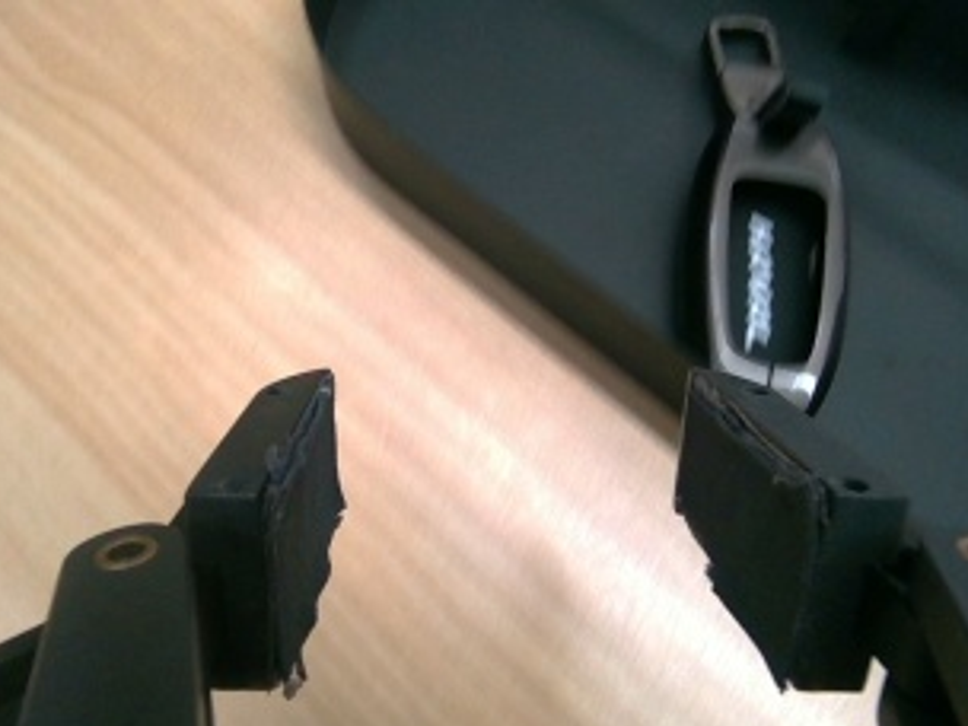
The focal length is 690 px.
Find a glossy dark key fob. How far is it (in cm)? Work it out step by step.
Position in the image: (778, 214)
Edges: (711, 213), (842, 213)
Size in the image = 842 - 711 = 131 px
Actual size: about 3.4 cm
Distance = focal length * actual size / size in the image = 690 * 3.4 / 131 = 17.9 cm
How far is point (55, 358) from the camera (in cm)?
18.8
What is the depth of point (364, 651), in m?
0.159
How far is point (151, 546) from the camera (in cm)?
6.7
